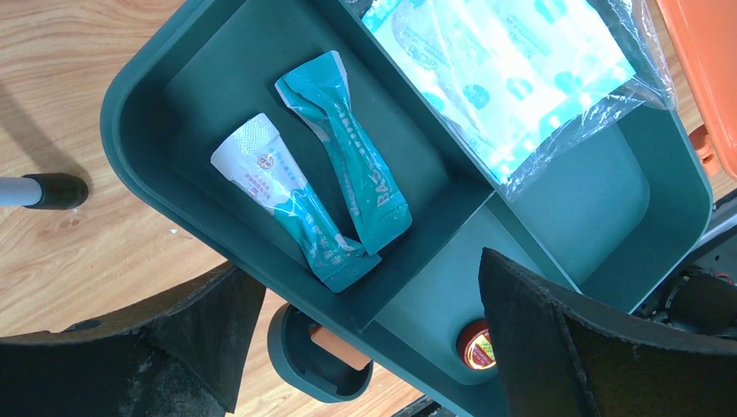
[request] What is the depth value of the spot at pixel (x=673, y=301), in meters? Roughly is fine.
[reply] About 0.38 m.
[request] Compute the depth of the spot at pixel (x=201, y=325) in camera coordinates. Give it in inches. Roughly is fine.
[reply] It's roughly 4 in from the lens.
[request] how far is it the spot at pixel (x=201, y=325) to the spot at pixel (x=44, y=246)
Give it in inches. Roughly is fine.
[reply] Looks like 7 in.
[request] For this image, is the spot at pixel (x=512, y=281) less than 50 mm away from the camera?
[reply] no
